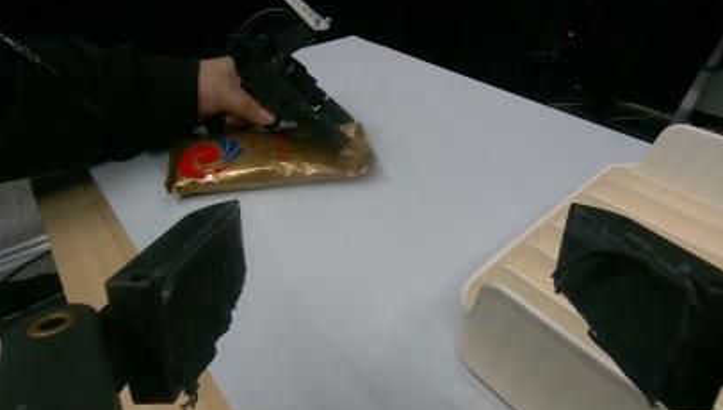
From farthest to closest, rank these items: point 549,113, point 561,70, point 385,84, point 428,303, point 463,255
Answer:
point 561,70, point 385,84, point 549,113, point 463,255, point 428,303

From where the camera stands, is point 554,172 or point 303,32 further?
point 554,172

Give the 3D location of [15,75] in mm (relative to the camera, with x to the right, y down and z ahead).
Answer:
(-272, -102, 302)

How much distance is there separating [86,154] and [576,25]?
213.3cm

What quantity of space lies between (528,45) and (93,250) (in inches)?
69.02

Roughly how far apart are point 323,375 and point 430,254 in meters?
0.125

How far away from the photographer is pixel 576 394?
160 millimetres

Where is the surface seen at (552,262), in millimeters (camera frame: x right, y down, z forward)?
(108, 33, 218)

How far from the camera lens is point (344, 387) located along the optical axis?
222mm

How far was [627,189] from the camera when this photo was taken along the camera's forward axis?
0.271m

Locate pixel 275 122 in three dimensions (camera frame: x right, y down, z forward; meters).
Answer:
(-0.087, -0.083, 0.388)

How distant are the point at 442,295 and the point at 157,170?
0.304 m

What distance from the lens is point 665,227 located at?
0.815ft

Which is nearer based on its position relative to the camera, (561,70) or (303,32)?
(303,32)

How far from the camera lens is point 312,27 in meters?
0.353

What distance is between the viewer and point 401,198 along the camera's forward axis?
35.8 cm

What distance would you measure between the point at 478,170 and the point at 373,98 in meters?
0.197

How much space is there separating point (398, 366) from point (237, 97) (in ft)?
0.933

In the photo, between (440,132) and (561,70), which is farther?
(561,70)

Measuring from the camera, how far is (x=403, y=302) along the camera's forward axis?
269 millimetres

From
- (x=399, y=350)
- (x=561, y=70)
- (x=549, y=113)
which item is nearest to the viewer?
(x=399, y=350)

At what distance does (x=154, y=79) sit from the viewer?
0.362m

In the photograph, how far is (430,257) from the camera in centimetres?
30.0
